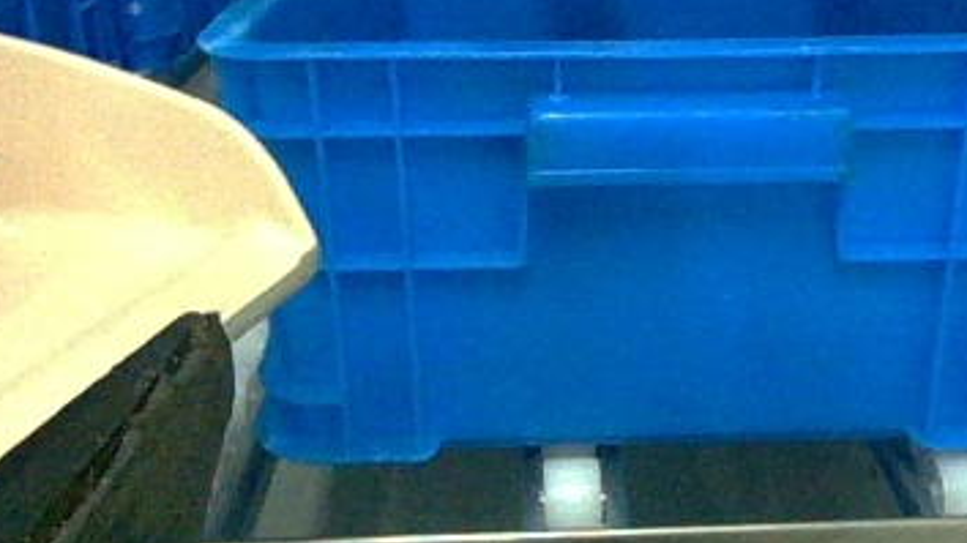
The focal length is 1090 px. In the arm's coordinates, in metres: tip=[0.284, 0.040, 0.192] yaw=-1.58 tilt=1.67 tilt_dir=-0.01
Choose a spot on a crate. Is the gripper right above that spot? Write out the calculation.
Crate: at (670, 151)
Where the gripper would land: below the picture
Error right in the picture: about 0.015 m
Error up in the picture: about 0.227 m
Picture right, in the arm's axes = (cos(yaw), sin(yaw)) = (cos(-1.58), sin(-1.58)) = (-0.009, -1.000)
Picture up, in the arm's axes = (-sin(yaw), cos(yaw)) = (1.000, -0.009)
Move = error right * picture right + error up * picture up = 0.015 * (-0.009, -1.000) + 0.227 * (1.000, -0.009) = (0.227, -0.017) m
Goal = tip + move = (0.284, 0.040) + (0.227, -0.017) = (0.511, 0.023) m
Length of the move = sqrt(0.227^2 + (-0.017)^2) = 0.228 m
Lined up (within 0.02 m)? 0.228 >= 0.02, so no
